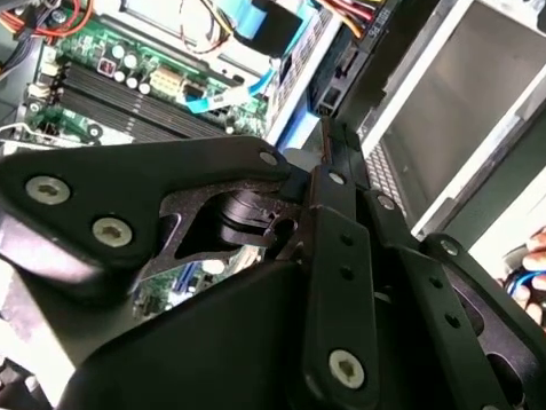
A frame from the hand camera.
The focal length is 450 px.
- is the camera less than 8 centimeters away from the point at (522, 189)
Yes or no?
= no
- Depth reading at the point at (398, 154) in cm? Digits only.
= 31
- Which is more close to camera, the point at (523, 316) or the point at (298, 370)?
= point at (298, 370)
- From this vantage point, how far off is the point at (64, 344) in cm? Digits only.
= 7
